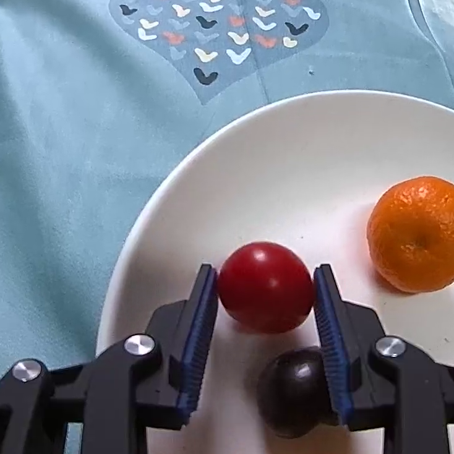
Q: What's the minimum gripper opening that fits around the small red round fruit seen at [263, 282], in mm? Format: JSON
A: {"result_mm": 33}
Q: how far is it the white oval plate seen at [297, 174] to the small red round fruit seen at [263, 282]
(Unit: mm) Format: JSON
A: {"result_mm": 66}
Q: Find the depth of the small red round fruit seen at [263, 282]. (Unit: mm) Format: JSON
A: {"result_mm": 114}
